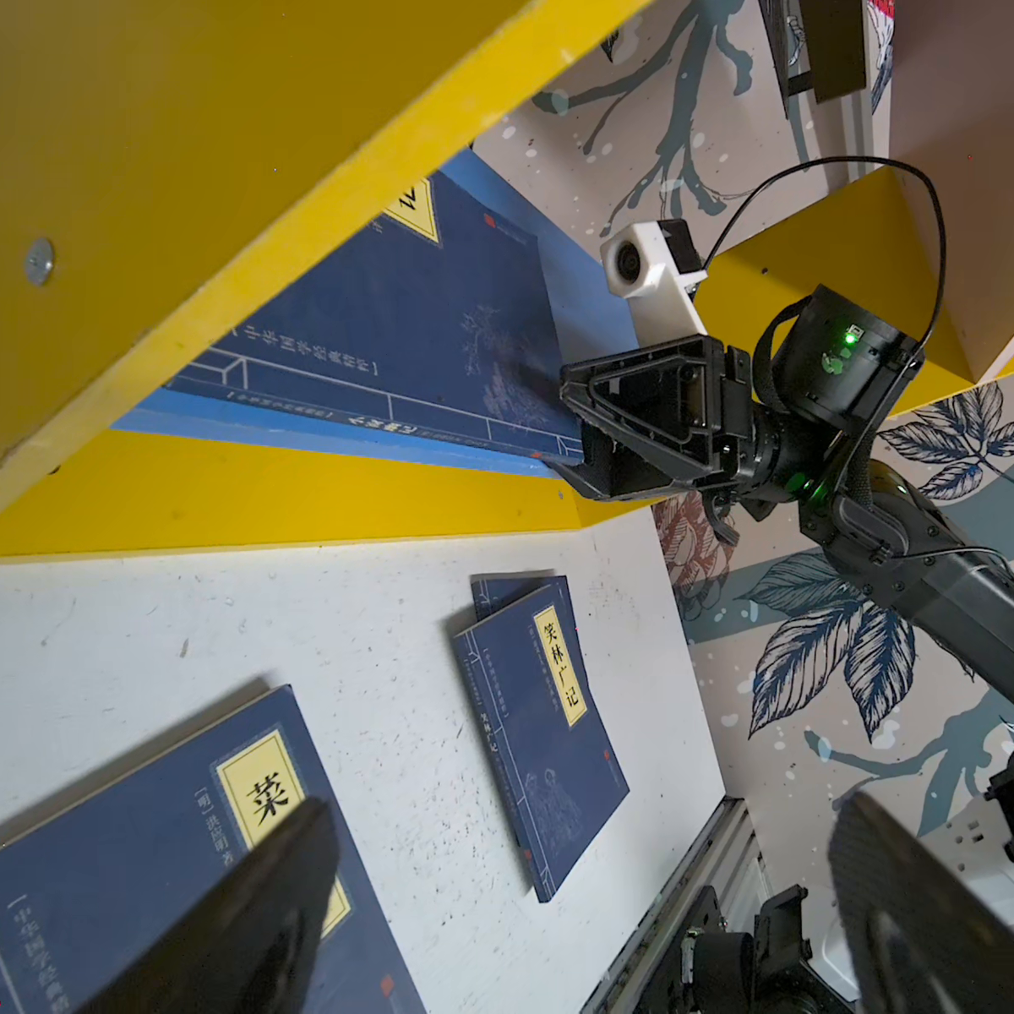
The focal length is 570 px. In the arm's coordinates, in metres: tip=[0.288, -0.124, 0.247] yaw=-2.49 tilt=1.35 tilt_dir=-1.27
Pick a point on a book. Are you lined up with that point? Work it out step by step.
Book: at (560, 779)
Going straight down, the gripper lands at: (1, 919)
Offset right in the picture ≈ 0.304 m
Offset up in the picture ≈ 0.105 m
Picture right, in the arm's axes = (cos(yaw), sin(yaw)) = (cos(-2.49), sin(-2.49)) = (-0.795, -0.606)
Picture up, in the arm's axes = (-sin(yaw), cos(yaw)) = (0.606, -0.795)
Move = offset right × picture right + offset up × picture up = 0.304 × (-0.795, -0.606) + 0.105 × (0.606, -0.795) = (-0.178, -0.268) m
New position = tip + move = (0.288, -0.124) + (-0.178, -0.268) = (0.110, -0.392) m
Distance to move = √((-0.178)² + (-0.268)²) = 0.322 m
Lined up (within 0.02 m)? 0.322 ≥ 0.02, so no
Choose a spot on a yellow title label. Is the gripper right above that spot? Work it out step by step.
Yellow title label: at (256, 776)
Going straight down, the gripper lands at: (1, 919)
Offset right in the picture ≈ 0.068 m
Offset up in the picture ≈ 0.056 m
Picture right, in the arm's axes = (cos(yaw), sin(yaw)) = (cos(-2.49), sin(-2.49)) = (-0.795, -0.606)
Picture up, in the arm's axes = (-sin(yaw), cos(yaw)) = (0.606, -0.795)
Move = offset right × picture right + offset up × picture up = 0.068 × (-0.795, -0.606) + 0.056 × (0.606, -0.795) = (-0.020, -0.086) m
New position = tip + move = (0.288, -0.124) + (-0.020, -0.086) = (0.268, -0.210) m
Distance to move = √((-0.020)² + (-0.086)²) = 0.088 m
Lined up (within 0.02 m)? 0.088 ≥ 0.02, so no
